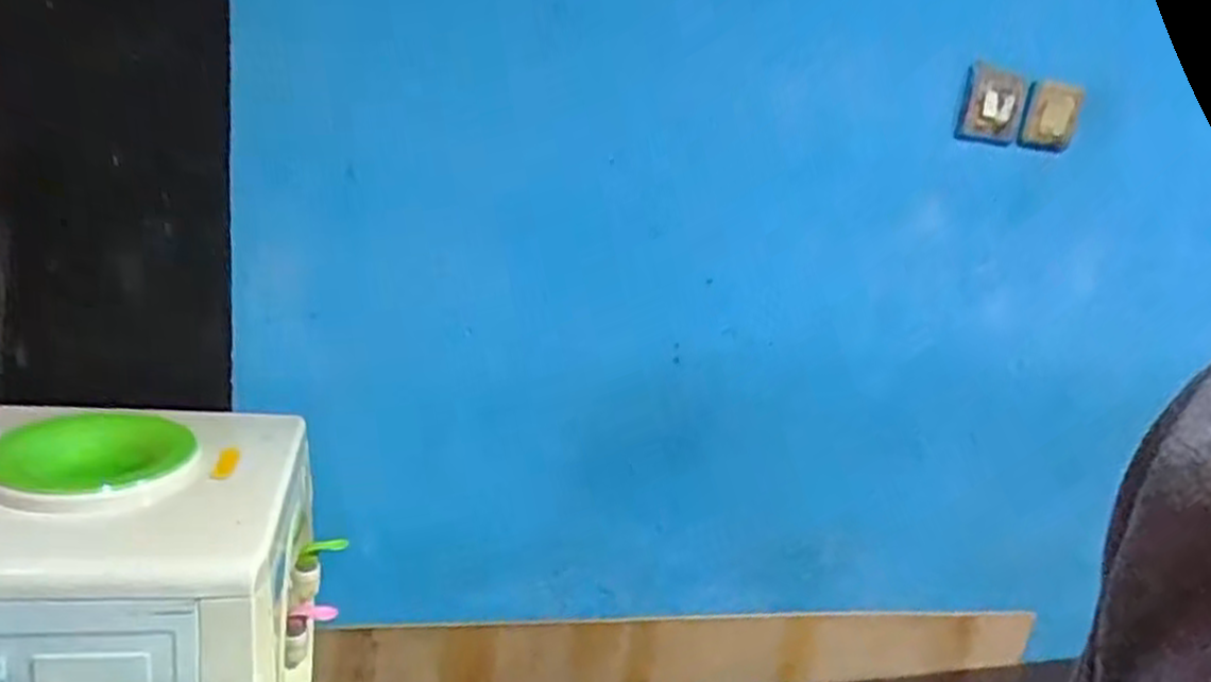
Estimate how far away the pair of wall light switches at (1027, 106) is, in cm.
105.3
